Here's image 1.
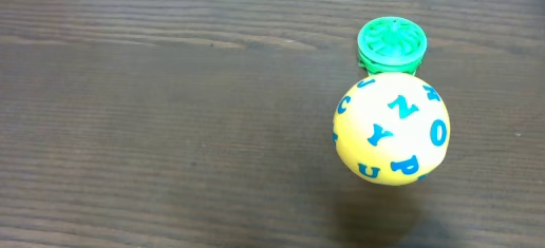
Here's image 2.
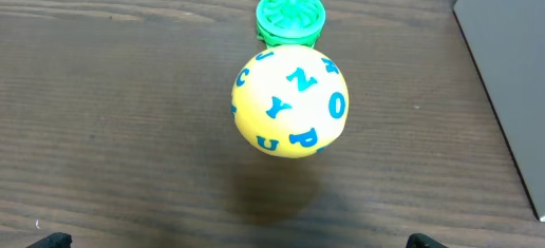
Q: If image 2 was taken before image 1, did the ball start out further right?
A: no
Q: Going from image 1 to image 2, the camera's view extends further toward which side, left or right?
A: right
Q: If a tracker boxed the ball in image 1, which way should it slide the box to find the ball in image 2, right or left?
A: left
